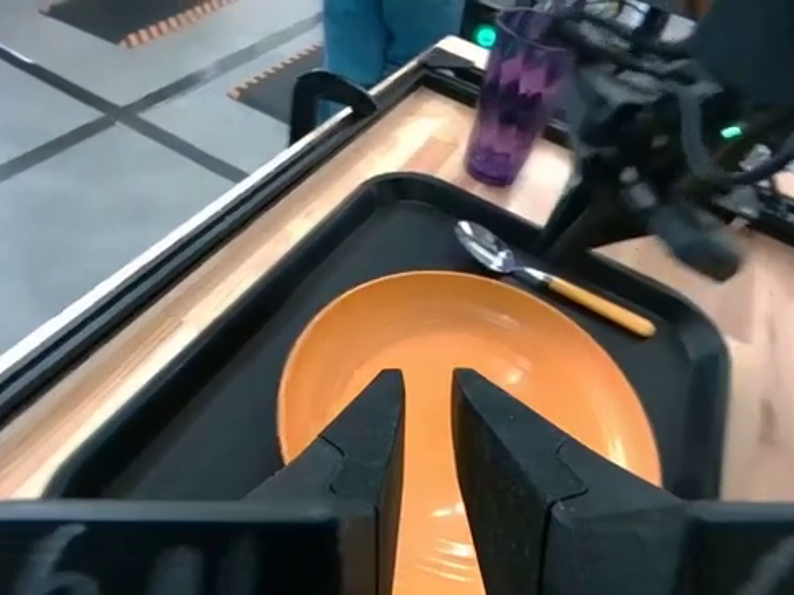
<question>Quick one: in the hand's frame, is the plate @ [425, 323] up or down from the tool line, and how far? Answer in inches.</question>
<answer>down 4.1 in</answer>
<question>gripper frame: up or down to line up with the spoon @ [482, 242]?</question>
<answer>down</answer>
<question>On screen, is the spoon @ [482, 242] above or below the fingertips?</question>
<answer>above</answer>
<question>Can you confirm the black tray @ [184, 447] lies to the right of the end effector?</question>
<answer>no</answer>
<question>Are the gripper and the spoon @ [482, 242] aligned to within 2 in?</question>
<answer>no</answer>
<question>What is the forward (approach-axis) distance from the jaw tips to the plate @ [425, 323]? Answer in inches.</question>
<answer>11.6 in</answer>
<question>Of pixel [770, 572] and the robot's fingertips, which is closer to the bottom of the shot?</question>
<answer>pixel [770, 572]</answer>
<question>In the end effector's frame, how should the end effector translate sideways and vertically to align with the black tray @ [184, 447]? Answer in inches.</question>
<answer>left 5.3 in / down 5.6 in</answer>
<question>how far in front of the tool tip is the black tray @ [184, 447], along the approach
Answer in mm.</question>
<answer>184 mm</answer>
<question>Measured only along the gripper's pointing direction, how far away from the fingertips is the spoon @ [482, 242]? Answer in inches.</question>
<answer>15.1 in</answer>
